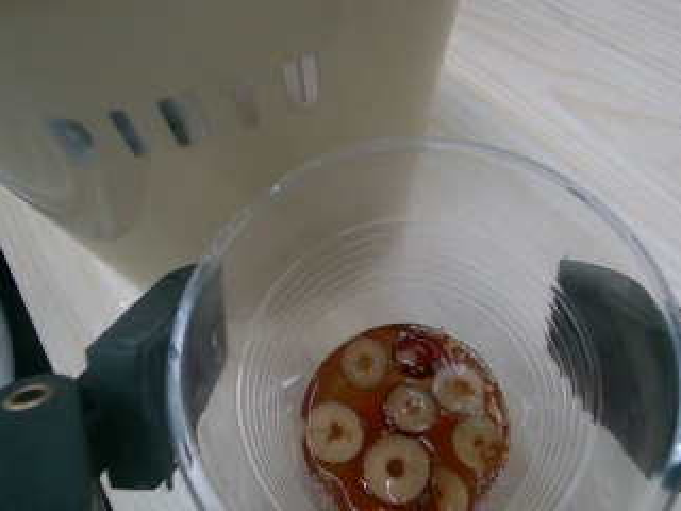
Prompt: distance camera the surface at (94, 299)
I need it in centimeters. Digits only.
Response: 17.8

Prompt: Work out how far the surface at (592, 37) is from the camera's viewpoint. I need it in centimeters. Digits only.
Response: 24.1

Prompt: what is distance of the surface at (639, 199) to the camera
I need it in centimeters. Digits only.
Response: 18.7

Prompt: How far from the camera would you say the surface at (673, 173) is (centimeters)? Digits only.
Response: 19.2

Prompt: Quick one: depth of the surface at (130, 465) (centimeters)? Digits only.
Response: 6.6

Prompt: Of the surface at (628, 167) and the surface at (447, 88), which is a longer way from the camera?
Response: surface at (447, 88)

